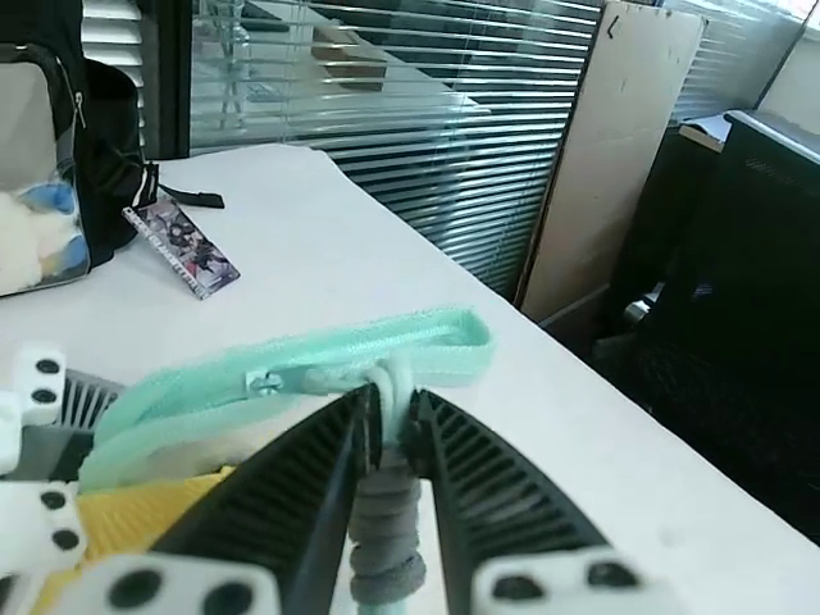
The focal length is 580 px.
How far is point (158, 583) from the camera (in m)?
0.074
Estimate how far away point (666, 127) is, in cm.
133.2
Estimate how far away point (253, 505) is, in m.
0.093
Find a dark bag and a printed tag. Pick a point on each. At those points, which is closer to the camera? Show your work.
Dark bag: pixel (51, 154), depth ≈ 39.5 cm
Printed tag: pixel (186, 245), depth ≈ 49.3 cm
Comparison: 39.5 < 49.3
Closer to the camera: dark bag
